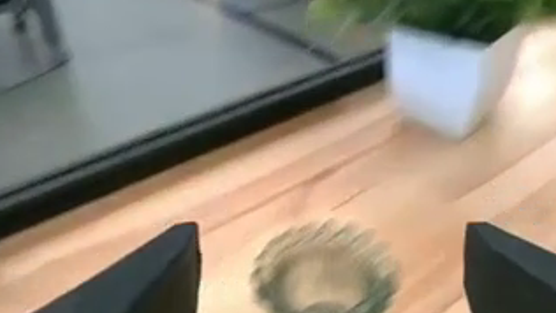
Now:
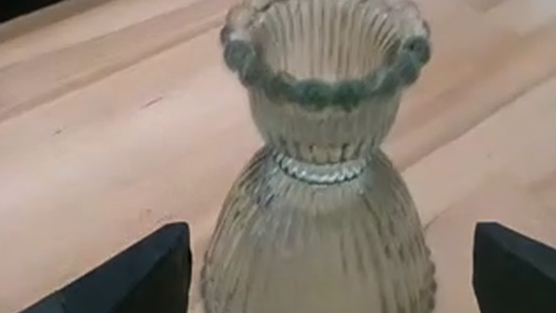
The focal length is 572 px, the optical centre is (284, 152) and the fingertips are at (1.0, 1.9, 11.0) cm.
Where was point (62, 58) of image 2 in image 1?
[102, 252]
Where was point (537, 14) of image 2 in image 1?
[500, 202]
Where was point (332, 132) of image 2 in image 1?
out of view
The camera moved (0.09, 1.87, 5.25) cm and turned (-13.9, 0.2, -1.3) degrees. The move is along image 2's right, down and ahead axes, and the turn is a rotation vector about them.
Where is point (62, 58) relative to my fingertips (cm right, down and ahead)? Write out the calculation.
Match in image 1: (102, 252)
Lens distortion: small
With the camera's turn undone = (102, 252) rotated by (13.9, -0.2, 1.3) degrees = (101, 108)
Parallax in y = 108 − 58 = 50 px
Pixels from centre = 108 − 152 = -44 px
Depth = (focal length × move down − pixels from centre × move ahead) / parallax = (572 × 1.87 − (-44) × 5.25) / 50 = (1069.64 − (-231)) / 50 = 1300.64 / 50 = 26.0 cm
Right of the camera = (x − centre x) × depth / focal length = (62 − 284) × 26.0 / 572 = -10.1 cm
Down from the camera = (y − centre y) × depth / focal length = (58 − 152) × 26.0 / 572 = -4.3 cm
Offset = (right, down, depth) − fingertips = (-10.1, -4.3, 26.0) − (1.0, 1.9, 11.0) = (-11.1, -6.2, 15.0) cm
Would closing now pinch that exact spot? no
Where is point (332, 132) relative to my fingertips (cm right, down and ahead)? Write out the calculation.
Match in image 1: out of view, so can't triangulate
Depth by eye ≈ 10.8 cm
Right of the camera = (x − centre x) × depth / focal length = (332 − 284) × 10.8 / 572 = 0.9 cm
Down from the camera = (y − centre y) × depth / focal length = (132 − 152) × 10.8 / 572 = -0.4 cm
Offset = (right, down, depth) − fingertips = (0.9, -0.4, 10.8) − (1.0, 1.9, 11.0) = (-0.1, -2.3, -0.2) cm
Would closing now pinch that exact spot? no
